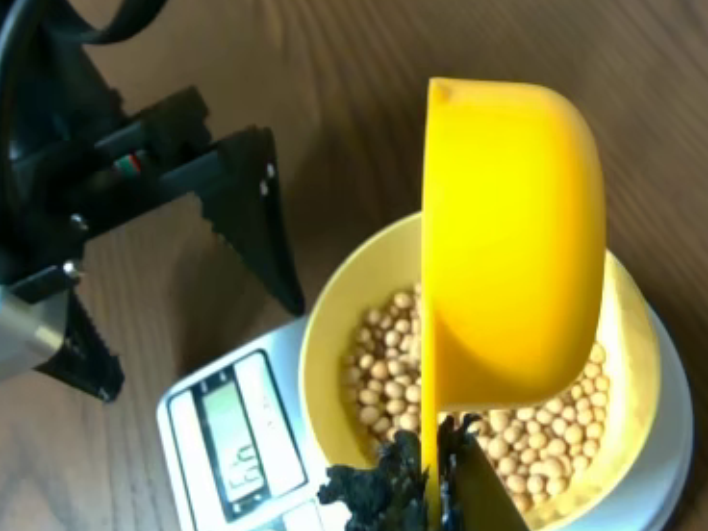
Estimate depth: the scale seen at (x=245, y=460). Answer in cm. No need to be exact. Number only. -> 27
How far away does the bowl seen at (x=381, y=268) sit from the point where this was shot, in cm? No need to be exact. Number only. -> 24
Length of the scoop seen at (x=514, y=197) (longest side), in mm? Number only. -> 53
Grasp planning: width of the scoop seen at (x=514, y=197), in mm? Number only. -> 28
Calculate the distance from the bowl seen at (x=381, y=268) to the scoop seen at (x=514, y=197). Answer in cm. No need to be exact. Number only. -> 15
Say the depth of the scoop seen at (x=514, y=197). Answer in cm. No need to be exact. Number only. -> 9
